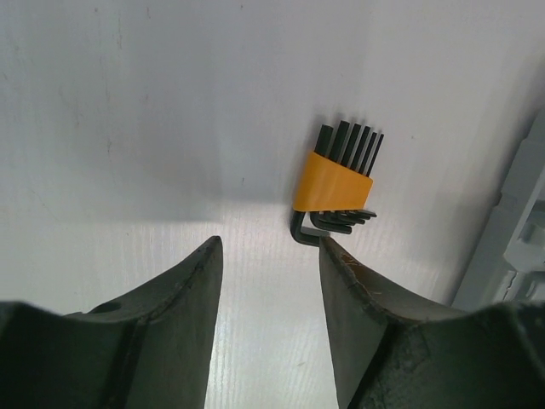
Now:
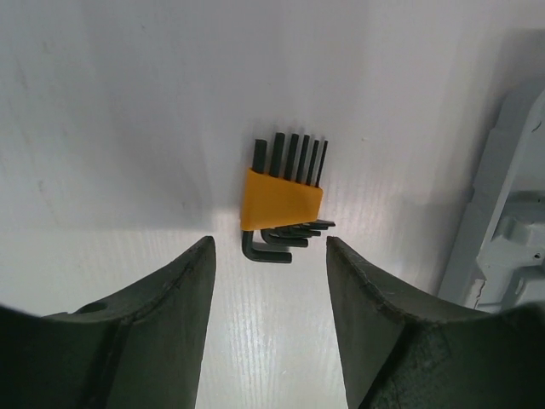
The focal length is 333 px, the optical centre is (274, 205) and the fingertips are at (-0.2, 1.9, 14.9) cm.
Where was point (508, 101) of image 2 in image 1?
[540, 117]
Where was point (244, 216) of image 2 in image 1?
[301, 196]
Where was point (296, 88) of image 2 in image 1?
[366, 82]
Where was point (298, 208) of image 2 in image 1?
[348, 194]
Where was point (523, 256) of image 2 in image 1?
[537, 259]
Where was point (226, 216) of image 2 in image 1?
[280, 197]
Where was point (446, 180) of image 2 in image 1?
[477, 184]
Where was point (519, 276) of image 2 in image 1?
[531, 279]
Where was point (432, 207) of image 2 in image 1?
[461, 208]
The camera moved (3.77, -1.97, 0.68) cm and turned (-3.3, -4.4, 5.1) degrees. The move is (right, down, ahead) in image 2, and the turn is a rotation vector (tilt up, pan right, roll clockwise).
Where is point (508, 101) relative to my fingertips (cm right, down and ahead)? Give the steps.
Same point in image 1: (540, 117)
Lens distortion: small
With the camera's turn undone = (540, 117) rotated by (3.3, 4.4, -5.1) degrees = (580, 63)
Parallax in x = 580 − 508 = 72 px
Pixels from centre = 580 − 274 = 306 px
Depth = (focal length × move right − pixels from centre × move ahead) ÷ parallax = (333 × 3.77 − 306 × 0.68) ÷ 72 = (1255.41 − 208.08) ÷ 72 = 1047.33 ÷ 72 = 14.5 cm
Right of the camera = (x − centre x) × depth ÷ focal length = (508 − 274) × 14.5 ÷ 333 = 10.2 cm
Down from the camera = (y − centre y) × depth ÷ focal length = (101 − 205) × 14.5 ÷ 333 = -4.5 cm
Offset = (right, down, depth) − fingertips = (10.2, -4.5, 14.5) − (-0.2, 1.9, 14.9) = (10.4, -6.4, -0.4) cm
Between the fingers? no
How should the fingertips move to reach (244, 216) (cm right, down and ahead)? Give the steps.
Same point in image 1: (301, 196)
Lens distortion: small
With the camera's turn undone = (301, 196) rotated by (3.3, 4.4, -5.1) degrees = (325, 173)
Parallax in x = 325 − 244 = 81 px
Pixels from centre = 325 − 274 = 51 px
Depth = (focal length × move right − pixels from centre × move ahead) ÷ parallax = (333 × 3.77 − 51 × 0.68) ÷ 81 = (1255.41 − 34.68) ÷ 81 = 1220.73 ÷ 81 = 15.1 cm
Right of the camera = (x − centre x) × depth ÷ focal length = (244 − 274) × 15.1 ÷ 333 = -1.4 cm
Down from the camera = (y − centre y) × depth ÷ focal length = (216 − 205) × 15.1 ÷ 333 = 0.5 cm
Offset = (right, down, depth) − fingertips = (-1.4, 0.5, 15.1) − (-0.2, 1.9, 14.9) = (-1.2, -1.4, 0.2) cm
Between the fingers? maybe
